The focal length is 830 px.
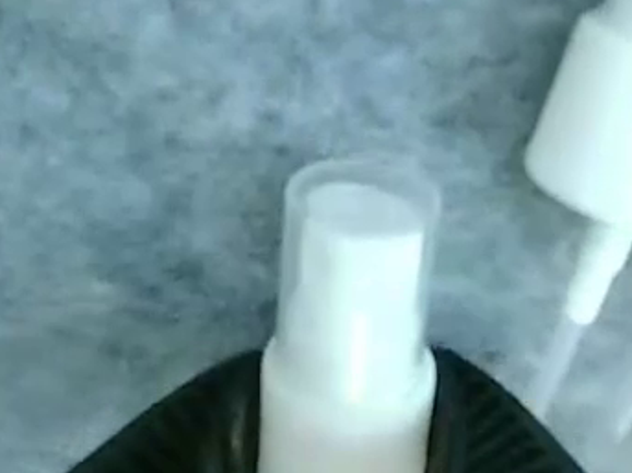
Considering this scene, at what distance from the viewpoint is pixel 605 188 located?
0.253 feet

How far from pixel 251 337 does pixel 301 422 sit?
0.73 inches

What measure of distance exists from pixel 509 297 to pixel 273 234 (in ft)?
0.106

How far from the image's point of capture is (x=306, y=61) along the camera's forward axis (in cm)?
9.5

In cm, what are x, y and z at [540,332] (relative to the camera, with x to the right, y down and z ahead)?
(3.0, 1.3, 11.1)

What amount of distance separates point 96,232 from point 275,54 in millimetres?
35

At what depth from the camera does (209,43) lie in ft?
0.311

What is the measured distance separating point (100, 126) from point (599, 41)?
59 mm

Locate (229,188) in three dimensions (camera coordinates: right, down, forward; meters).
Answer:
(-0.011, -0.006, 0.105)

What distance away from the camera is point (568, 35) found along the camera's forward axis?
90 millimetres

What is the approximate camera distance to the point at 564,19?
89 millimetres

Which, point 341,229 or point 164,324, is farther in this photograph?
point 164,324

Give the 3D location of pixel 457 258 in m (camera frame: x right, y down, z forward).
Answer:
(0.018, 0.003, 0.107)

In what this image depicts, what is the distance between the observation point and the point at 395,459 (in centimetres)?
10.5

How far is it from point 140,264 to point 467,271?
0.043 metres

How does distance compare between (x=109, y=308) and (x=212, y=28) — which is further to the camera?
(x=109, y=308)

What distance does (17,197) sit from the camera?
0.109m

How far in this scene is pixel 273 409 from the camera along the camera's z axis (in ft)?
0.345

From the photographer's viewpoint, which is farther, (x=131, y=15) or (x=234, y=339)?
(x=234, y=339)

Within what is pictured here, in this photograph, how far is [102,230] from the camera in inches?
4.33

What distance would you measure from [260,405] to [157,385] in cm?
2.2
